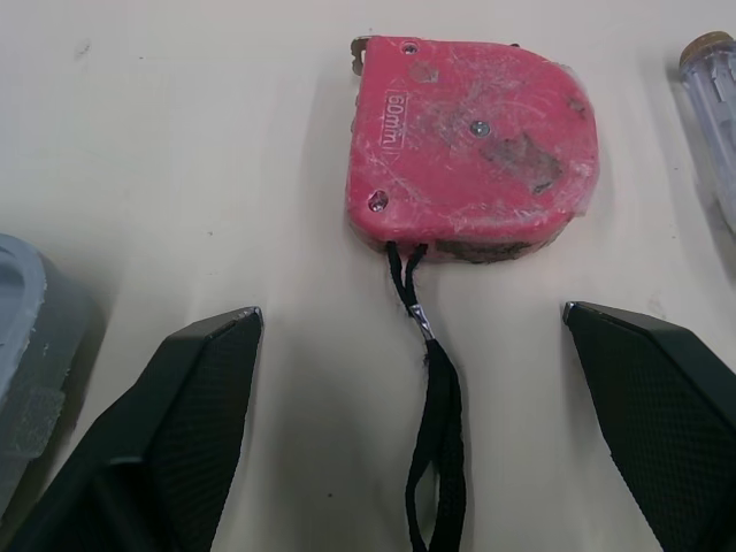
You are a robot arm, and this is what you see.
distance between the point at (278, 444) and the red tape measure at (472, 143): 3.1 inches
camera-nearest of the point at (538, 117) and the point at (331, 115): the point at (538, 117)
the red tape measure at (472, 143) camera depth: 4.1 inches
